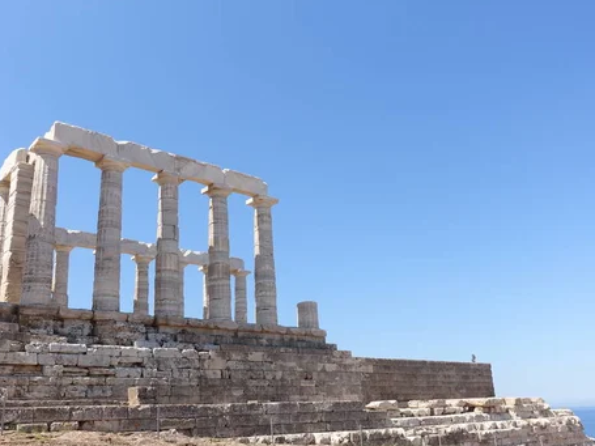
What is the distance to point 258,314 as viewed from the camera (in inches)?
1042

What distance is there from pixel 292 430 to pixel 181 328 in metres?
8.29

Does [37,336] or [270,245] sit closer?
[37,336]

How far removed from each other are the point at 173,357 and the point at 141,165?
9.23m

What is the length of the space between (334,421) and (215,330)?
27.2ft

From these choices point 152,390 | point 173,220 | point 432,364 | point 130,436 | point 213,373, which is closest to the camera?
point 130,436

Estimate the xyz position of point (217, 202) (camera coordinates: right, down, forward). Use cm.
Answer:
(-378, -98, 2667)

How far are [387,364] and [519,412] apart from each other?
5.91m

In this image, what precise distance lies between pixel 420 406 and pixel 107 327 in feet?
39.8

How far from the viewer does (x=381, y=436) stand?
1581 cm

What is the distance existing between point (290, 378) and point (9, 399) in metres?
10.4

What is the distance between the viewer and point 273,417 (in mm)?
15038

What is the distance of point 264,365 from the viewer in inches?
824

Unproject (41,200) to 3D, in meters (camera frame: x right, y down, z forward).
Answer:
(-9.52, -0.82, 20.67)

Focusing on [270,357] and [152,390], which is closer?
[152,390]

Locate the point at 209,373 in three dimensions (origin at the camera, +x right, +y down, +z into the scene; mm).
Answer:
(-2989, 5128, 19055)

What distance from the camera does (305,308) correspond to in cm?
2698

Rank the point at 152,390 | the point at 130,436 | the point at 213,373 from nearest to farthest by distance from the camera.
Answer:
the point at 130,436
the point at 152,390
the point at 213,373

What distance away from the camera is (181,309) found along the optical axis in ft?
82.3

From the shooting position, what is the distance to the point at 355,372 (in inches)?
970

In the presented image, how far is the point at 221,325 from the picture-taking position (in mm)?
23276

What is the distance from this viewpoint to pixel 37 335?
16793 mm

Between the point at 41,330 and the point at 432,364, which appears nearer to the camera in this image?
the point at 41,330
